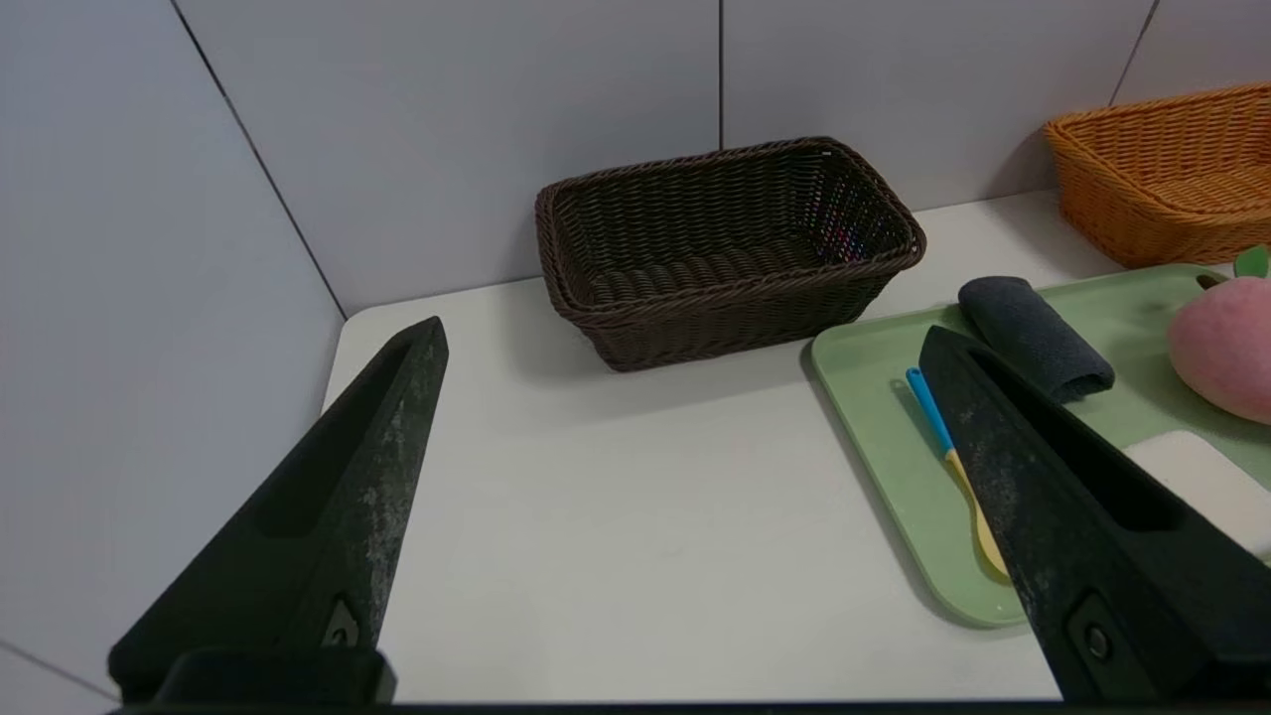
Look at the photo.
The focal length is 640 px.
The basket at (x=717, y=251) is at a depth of 0.653 m.
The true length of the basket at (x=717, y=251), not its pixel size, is 0.296 m.
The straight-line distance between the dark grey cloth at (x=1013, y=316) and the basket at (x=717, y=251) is 0.274 m.
